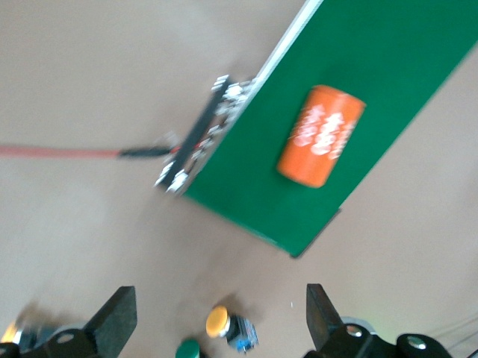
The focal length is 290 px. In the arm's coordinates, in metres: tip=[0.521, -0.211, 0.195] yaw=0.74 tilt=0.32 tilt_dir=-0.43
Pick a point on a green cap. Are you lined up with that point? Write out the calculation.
Green cap: at (189, 347)
Spot straight below the gripper: (212, 195)
Offset right in the picture ≈ -0.048 m
Offset up in the picture ≈ -0.270 m
Picture right, in the arm's axes = (cos(yaw), sin(yaw)) = (cos(0.74), sin(0.74)) = (0.738, 0.674)
Picture up, in the arm's axes = (-sin(yaw), cos(yaw)) = (-0.674, 0.738)
Move = offset right × picture right + offset up × picture up = -0.048 × (0.738, 0.674) + (-0.270) × (-0.674, 0.738) = (0.147, -0.232) m
Goal = tip + move = (0.521, -0.211) + (0.147, -0.232) = (0.668, -0.443) m
Length of the move = √(0.147² + (-0.232)²) = 0.275 m
Lined up (within 0.02 m)? 0.275 ≥ 0.02, so no
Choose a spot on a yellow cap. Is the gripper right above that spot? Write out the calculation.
Yellow cap: at (218, 320)
Spot straight below the gripper: (212, 195)
Offset right in the picture ≈ -0.002 m
Offset up in the picture ≈ -0.207 m
Picture right, in the arm's axes = (cos(yaw), sin(yaw)) = (cos(0.74), sin(0.74)) = (0.738, 0.674)
Picture up, in the arm's axes = (-sin(yaw), cos(yaw)) = (-0.674, 0.738)
Move = offset right × picture right + offset up × picture up = -0.002 × (0.738, 0.674) + (-0.207) × (-0.674, 0.738) = (0.138, -0.154) m
Goal = tip + move = (0.521, -0.211) + (0.138, -0.154) = (0.659, -0.365) m
Length of the move = √(0.138² + (-0.154)²) = 0.207 m
Lined up (within 0.02 m)? 0.207 ≥ 0.02, so no
